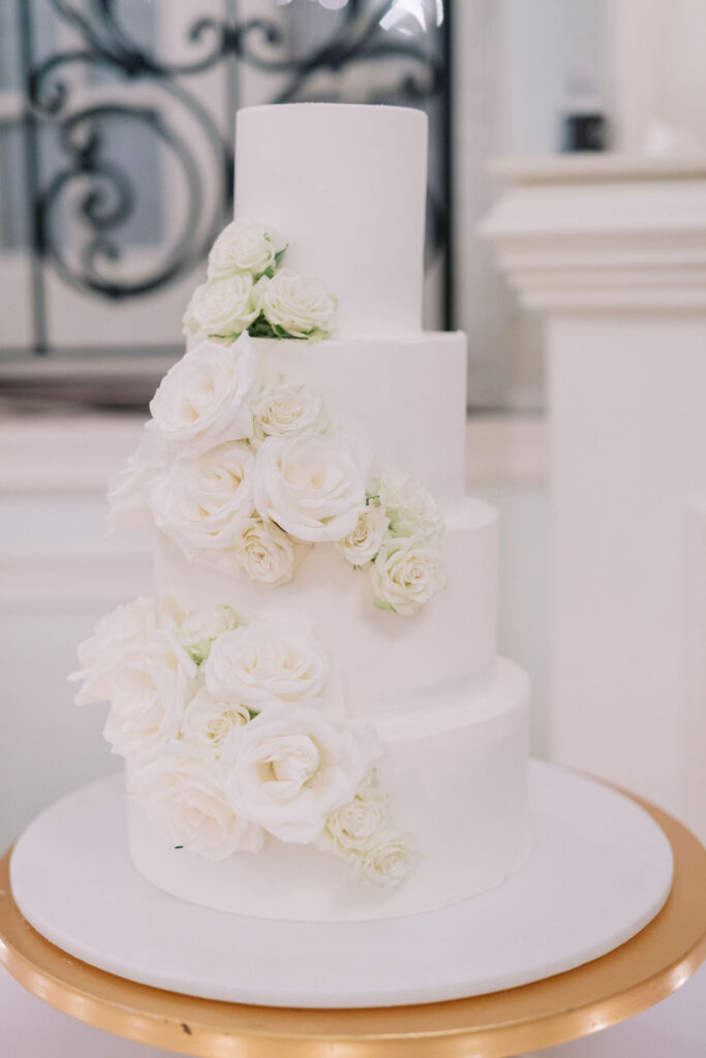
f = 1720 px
[INFO] est. length of the bottom tier of cake seen at [428, 802]: 23.5 cm
[INFO] distance from the bottom tier of cake seen at [428, 802] to the white cake board seen at [360, 958]: 11.7 cm
[INFO] the cascading floral arrangement seen at [258, 524] distance from viewpoint: 105.4 cm
[INFO] the cascading floral arrangement seen at [258, 524] end-to-end length: 37.9 cm
